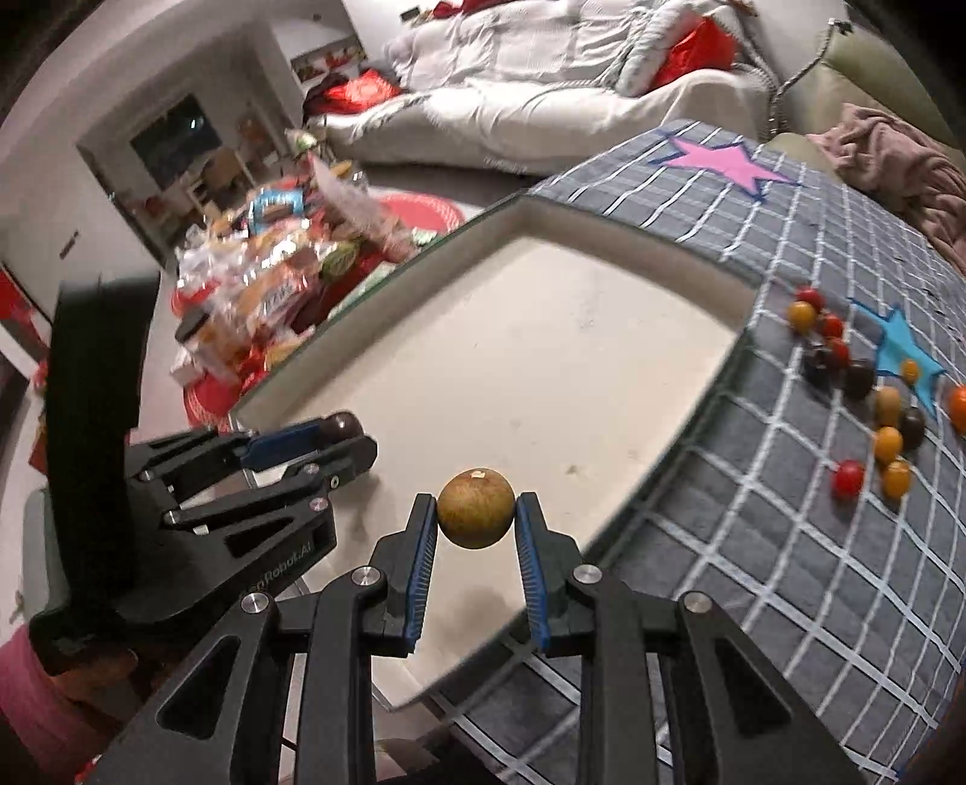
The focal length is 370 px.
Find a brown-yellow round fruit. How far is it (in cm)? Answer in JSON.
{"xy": [476, 508], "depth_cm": 10.8}
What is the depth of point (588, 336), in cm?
21.4
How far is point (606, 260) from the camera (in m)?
0.247
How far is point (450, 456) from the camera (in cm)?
19.6
